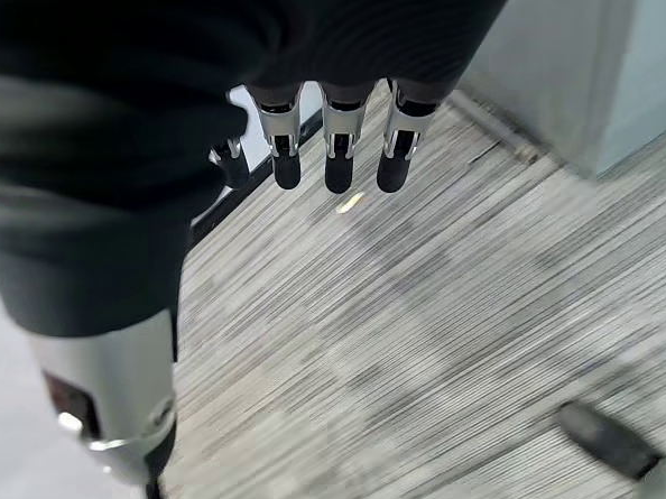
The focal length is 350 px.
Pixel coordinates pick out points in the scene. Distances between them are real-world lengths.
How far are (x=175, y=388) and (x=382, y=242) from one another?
2.123ft

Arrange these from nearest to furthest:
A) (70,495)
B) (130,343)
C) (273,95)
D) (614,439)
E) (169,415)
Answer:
(130,343) → (169,415) → (273,95) → (614,439) → (70,495)

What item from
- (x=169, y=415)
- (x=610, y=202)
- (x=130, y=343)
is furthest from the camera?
(x=610, y=202)

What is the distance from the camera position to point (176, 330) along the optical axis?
3.78 inches

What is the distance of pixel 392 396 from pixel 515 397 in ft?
0.599

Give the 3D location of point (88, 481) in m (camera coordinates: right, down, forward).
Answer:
(-0.528, 0.500, 0.704)

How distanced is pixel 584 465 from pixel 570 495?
0.138 ft

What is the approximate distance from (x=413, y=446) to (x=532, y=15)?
0.603 meters

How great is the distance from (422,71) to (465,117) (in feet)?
2.148

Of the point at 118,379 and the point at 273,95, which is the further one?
the point at 273,95

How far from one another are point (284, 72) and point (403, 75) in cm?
3.5

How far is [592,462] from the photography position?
45.6cm

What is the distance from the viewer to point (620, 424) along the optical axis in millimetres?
456

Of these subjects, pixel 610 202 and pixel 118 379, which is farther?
pixel 610 202

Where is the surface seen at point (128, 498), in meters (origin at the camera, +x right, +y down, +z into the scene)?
(-0.460, 0.561, 0.740)

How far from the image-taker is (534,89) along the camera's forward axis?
0.523 m

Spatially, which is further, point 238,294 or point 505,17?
point 238,294

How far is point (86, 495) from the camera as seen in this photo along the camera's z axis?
68.6 centimetres

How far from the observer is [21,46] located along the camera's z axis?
0.120 feet

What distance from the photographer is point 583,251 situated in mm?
537

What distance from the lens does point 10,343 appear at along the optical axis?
75.8cm

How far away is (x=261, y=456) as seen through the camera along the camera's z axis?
0.690 meters

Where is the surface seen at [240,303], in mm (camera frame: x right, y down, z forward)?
(-223, 130, 832)
